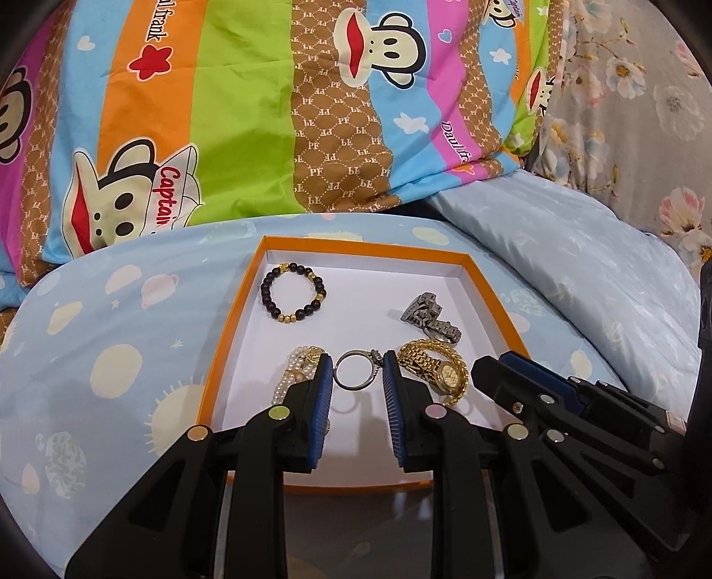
What is the Euclidean distance between the silver watch at column 430, row 319 and the orange box at column 232, row 321? 14.7 centimetres
Please tell me the depth of the silver watch at column 430, row 319 as seen from the camera. 21.1 centimetres
The striped cartoon monkey quilt at column 245, row 112 further away than the orange box at column 232, row 321? (Y/N) Y
